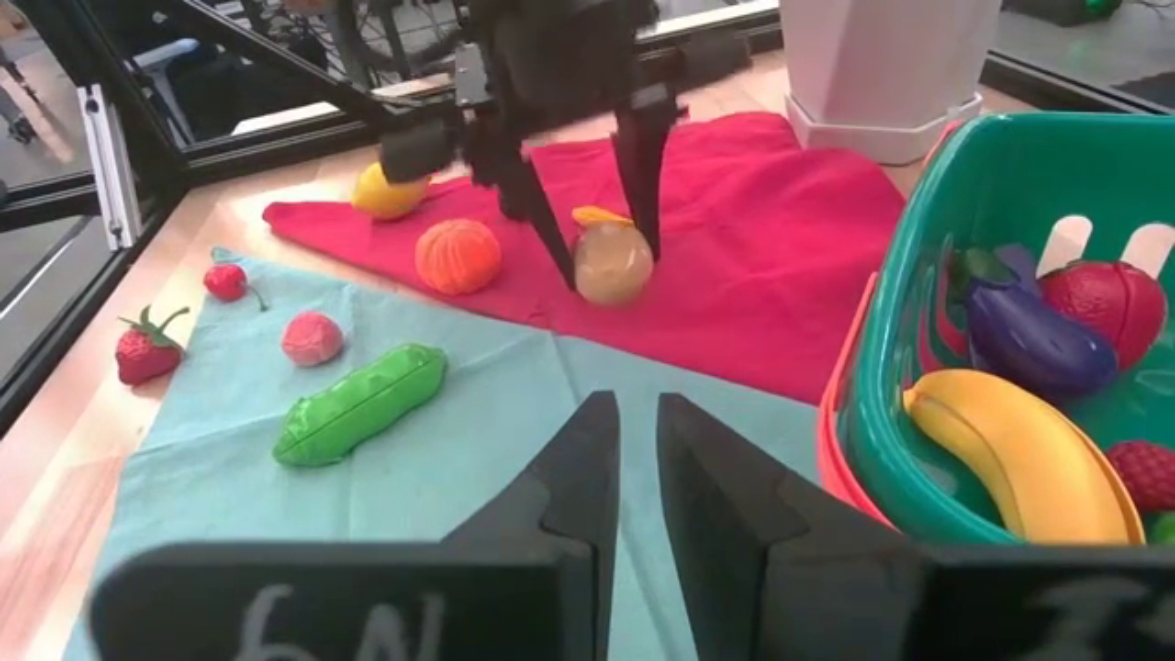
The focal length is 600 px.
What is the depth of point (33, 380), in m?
0.390
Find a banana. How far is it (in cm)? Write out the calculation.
Position in the image: (1008, 456)
Opposite edges: (989, 497), (1072, 424)
Span in the image = sqrt((1072 - 989)**2 + (497 - 424)**2) = 111 px
Actual span ~ 3.6 cm
Distance = focal length * actual span / span in the image = 600 * 3.6 / 111 = 19.5 cm
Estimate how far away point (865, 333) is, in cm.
15.9
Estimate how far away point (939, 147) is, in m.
0.226
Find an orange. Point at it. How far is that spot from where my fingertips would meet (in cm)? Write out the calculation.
Where the fingertips would meet: at (642, 428), depth ~ 10.9 cm
Orange: at (458, 256), depth ~ 36.2 cm
Forward = object depth - fingertip depth = 36.2 - 10.9 = 25.3 cm
Right of the fingertips ~ -8.8 cm
Down from the fingertips ~ -6.1 cm
Straight-line distance = sqrt(forward**2 + right**2 + down**2) = sqrt(25.3**2 + (-8.8)**2 + (-6.1)**2) = 27.5 cm
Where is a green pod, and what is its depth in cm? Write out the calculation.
Position in the image: (360, 403)
Opposite edges: (274, 455), (447, 360)
Span in the image = sqrt((447 - 274)**2 + (455 - 360)**2) = 197 px
Actual span ~ 9.1 cm
Distance = focal length * actual span / span in the image = 600 * 9.1 / 197 = 27.7 cm
